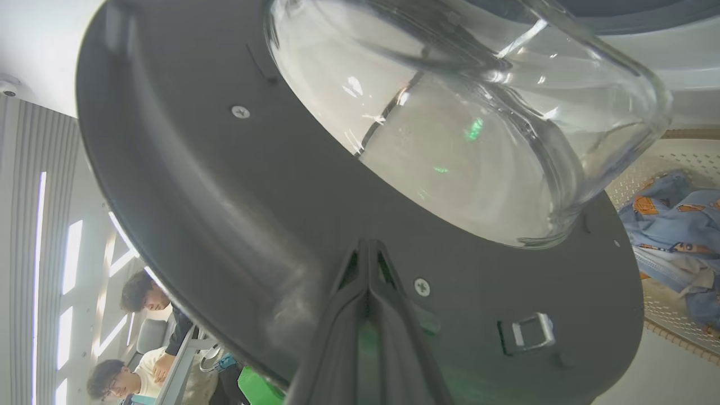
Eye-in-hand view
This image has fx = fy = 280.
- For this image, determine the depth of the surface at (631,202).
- The depth is 40.0 cm.
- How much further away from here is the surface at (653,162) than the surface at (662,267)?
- by 6.2 cm
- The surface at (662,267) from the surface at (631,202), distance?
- 11.2 cm or so.
